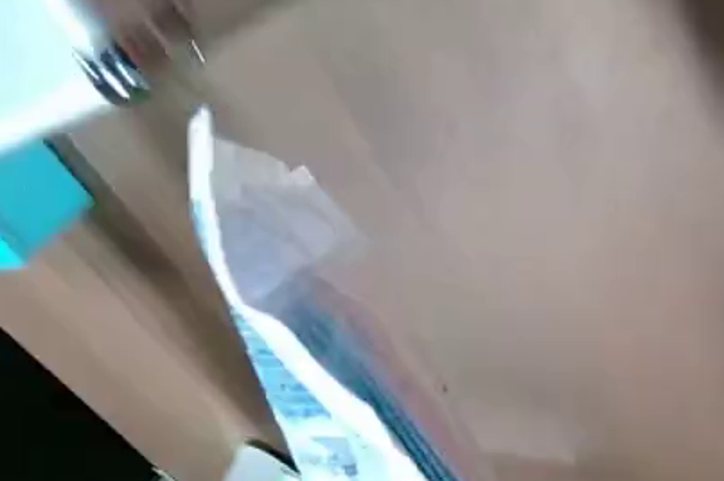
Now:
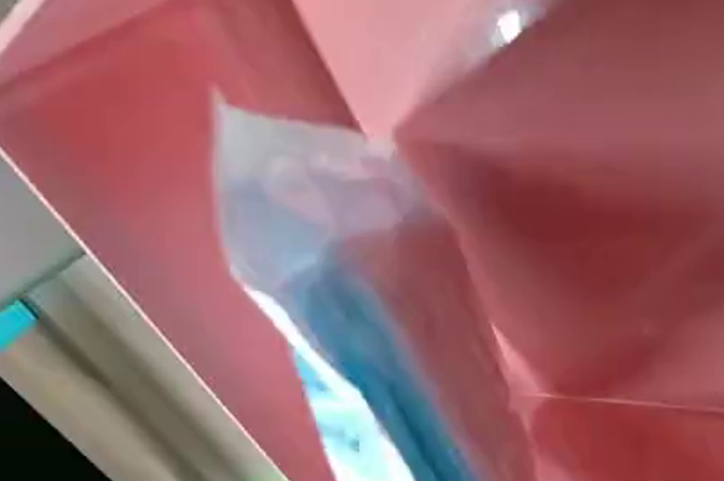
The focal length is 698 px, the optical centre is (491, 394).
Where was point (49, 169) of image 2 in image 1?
out of view
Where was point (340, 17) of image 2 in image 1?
out of view
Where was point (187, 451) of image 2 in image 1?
hidden
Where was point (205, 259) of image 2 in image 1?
out of view
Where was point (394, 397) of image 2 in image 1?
moved
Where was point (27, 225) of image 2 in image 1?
out of view
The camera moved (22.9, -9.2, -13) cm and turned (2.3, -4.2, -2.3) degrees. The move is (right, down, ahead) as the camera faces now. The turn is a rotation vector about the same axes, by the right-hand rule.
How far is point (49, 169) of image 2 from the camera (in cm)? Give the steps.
In image 1: out of view, so can't triangulate
Depth ≈ 26.3 cm
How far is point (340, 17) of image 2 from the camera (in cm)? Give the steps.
In image 1: out of view, so can't triangulate
Depth ≈ 24.8 cm
